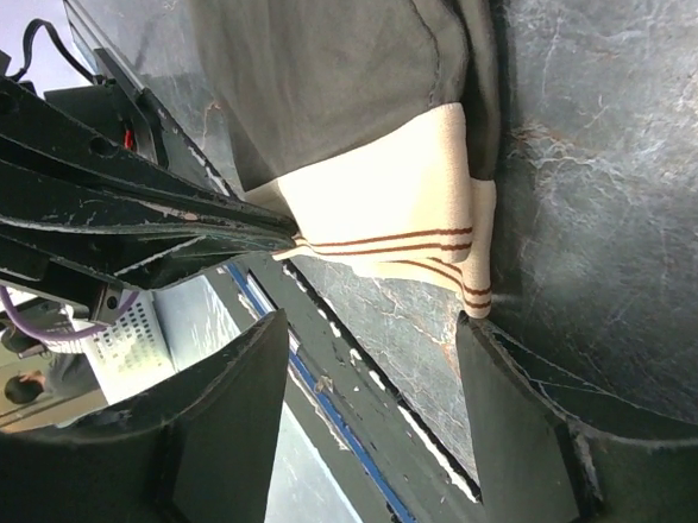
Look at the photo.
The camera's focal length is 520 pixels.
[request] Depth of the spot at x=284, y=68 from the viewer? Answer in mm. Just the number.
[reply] 179
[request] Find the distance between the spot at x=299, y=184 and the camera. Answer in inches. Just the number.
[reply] 7.5
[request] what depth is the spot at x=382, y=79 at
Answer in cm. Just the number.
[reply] 14.0
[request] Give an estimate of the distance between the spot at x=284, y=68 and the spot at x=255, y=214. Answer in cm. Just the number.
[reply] 6.1
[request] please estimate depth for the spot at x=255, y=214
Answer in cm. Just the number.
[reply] 21.4
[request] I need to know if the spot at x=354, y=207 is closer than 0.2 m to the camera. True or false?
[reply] true
